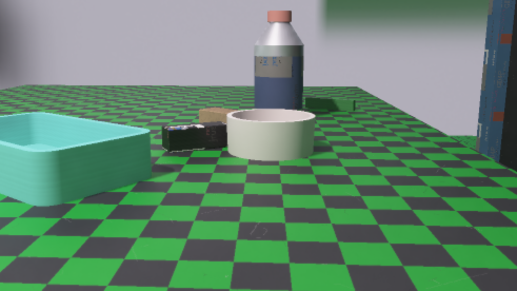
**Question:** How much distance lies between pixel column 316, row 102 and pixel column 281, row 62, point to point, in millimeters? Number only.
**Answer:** 157

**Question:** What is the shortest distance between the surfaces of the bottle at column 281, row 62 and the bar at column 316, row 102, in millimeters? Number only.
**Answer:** 85

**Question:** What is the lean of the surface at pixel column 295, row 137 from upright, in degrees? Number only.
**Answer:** 2

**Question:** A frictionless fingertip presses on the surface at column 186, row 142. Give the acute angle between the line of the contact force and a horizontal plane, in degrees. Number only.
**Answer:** 0

